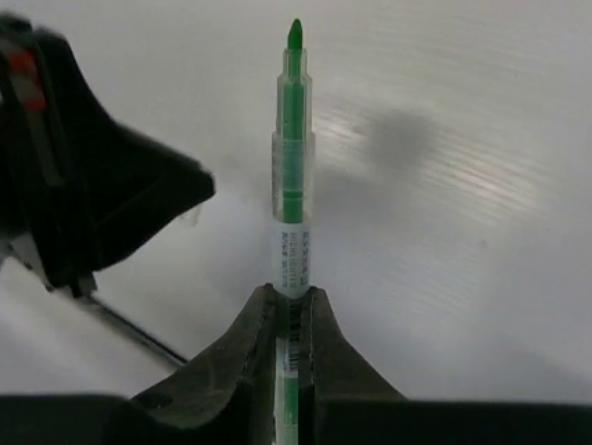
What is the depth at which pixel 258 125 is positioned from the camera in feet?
1.096

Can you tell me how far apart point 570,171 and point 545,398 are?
0.341 feet

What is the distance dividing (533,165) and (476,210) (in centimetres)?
3.3

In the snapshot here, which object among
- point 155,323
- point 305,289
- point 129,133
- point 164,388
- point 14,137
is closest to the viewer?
point 164,388

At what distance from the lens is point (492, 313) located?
25.6 centimetres

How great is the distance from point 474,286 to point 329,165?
10.3 cm

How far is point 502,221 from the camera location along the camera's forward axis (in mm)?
257

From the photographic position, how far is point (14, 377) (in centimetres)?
42.8

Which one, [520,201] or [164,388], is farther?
[520,201]

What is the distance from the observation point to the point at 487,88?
26.5 cm

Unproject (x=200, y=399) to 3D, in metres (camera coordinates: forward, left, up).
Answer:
(0.074, 0.013, -0.024)

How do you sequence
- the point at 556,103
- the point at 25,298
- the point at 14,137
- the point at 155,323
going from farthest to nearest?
the point at 25,298
the point at 155,323
the point at 556,103
the point at 14,137

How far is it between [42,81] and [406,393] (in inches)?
8.43

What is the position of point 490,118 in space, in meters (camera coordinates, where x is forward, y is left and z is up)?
(0.264, -0.095, 0.051)

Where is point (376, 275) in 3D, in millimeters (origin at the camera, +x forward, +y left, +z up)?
(287, -43, -28)

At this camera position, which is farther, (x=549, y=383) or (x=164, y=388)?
(x=549, y=383)

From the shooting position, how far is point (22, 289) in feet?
1.416

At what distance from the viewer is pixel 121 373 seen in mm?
369

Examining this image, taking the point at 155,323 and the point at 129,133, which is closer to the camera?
the point at 129,133

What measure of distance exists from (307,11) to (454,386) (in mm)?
224

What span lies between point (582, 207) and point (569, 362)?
0.070m

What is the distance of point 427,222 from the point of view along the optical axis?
275 millimetres

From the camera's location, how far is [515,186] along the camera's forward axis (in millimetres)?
255
